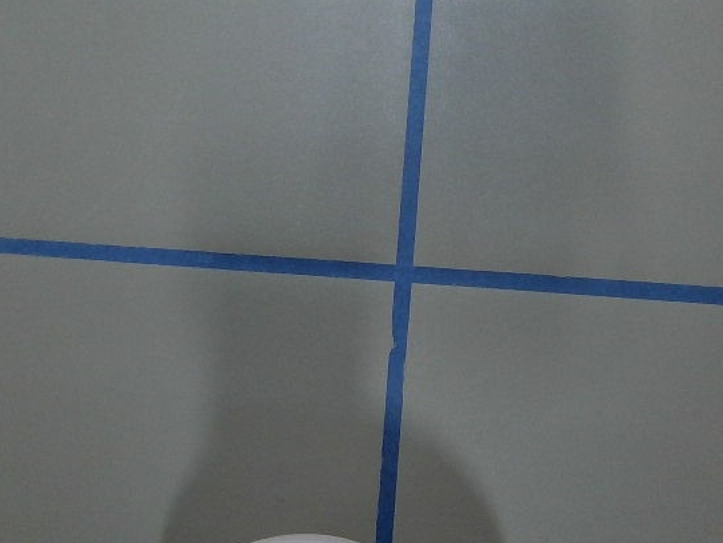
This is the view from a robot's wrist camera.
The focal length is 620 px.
Distance of the spot at pixel column 672, row 4 from the lens (millimeters)? Return JSON.
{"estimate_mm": 348}
What's the camera's distance to the spot at pixel column 667, row 342 (millimeters)? Return JSON.
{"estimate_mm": 346}
How far away from the viewer does the spot at pixel column 83, row 412 sit (millimeters)? Return JSON.
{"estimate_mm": 383}
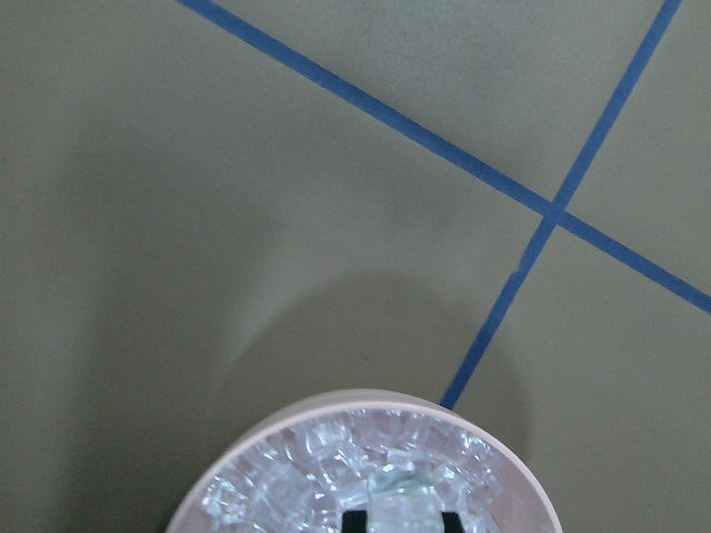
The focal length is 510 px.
Distance of the spot at pixel column 552, row 436 from the lens (millimeters)? Return JSON.
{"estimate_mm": 349}
What's the camera's distance to the spot at pixel column 513, row 347 (millimeters)? Return JSON.
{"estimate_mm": 339}
How far away from the viewer does the spot at pixel column 320, row 242 sit (millimeters)? Return JSON.
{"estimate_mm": 319}
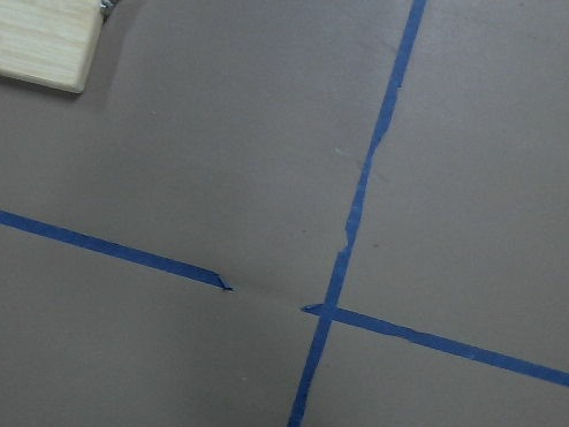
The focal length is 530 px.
Distance of the spot at pixel column 105, row 174 from the lens (millimeters)? Return JSON.
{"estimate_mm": 400}
What's the camera's distance to the spot at pixel column 514, row 136 (millimeters)? Return JSON.
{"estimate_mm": 403}
How far away from the viewer does the spot at pixel column 226, row 214 sit (millimeters)? Return JSON.
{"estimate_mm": 400}
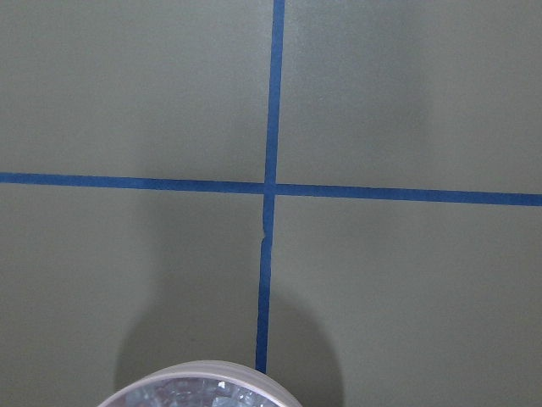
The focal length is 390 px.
Distance of the spot at pixel column 48, row 320 from the lens (millimeters)? Return JSON.
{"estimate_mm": 364}
What's the camera's distance to the spot at pixel column 495, row 343 (millimeters)? Return JSON.
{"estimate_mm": 335}
How far away from the viewer does the spot at pixel column 180, row 95 sit (millimeters)? Return JSON.
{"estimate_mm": 355}
